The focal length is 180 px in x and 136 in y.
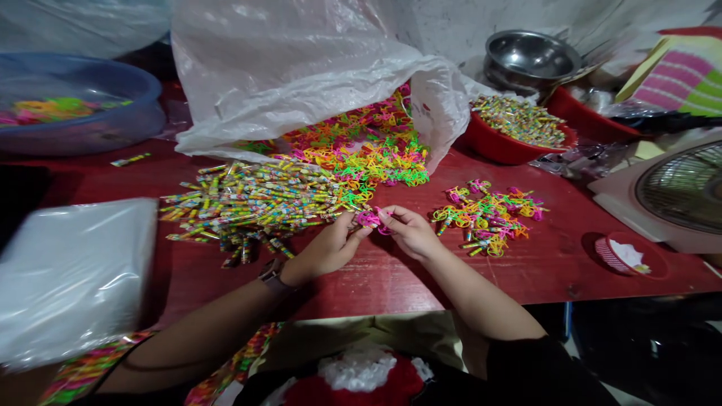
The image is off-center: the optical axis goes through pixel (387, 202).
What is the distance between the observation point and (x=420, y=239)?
269 millimetres

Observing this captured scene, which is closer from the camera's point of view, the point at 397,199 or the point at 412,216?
the point at 412,216

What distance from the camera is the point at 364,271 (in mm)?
334

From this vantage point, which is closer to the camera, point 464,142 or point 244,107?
point 244,107

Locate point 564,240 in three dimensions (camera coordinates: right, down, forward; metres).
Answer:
(0.472, 0.133, 0.470)

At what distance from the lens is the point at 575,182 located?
61.9 cm

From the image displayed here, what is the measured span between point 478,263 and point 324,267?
0.33 metres

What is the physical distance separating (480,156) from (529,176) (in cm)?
19.3

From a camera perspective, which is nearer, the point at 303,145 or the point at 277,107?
the point at 277,107

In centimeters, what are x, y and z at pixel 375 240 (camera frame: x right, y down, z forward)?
(-2.5, 10.5, 37.4)

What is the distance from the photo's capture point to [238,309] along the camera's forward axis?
0.22 m

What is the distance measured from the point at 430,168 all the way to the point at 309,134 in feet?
1.10

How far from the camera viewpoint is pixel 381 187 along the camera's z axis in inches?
18.15

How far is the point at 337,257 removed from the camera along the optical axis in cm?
25.0

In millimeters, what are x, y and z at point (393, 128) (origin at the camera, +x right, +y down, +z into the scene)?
(21, -326, 588)

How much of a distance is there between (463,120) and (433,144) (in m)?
0.11

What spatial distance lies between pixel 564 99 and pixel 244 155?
106.0 centimetres

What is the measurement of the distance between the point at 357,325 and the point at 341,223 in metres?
0.31

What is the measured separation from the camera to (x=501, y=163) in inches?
24.02

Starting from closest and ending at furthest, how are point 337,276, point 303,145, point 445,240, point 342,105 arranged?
point 342,105 → point 337,276 → point 445,240 → point 303,145

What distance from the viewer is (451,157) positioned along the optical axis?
0.60m

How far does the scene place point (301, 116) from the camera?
309 mm

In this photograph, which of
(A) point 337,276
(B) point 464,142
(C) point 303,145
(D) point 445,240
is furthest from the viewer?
(B) point 464,142
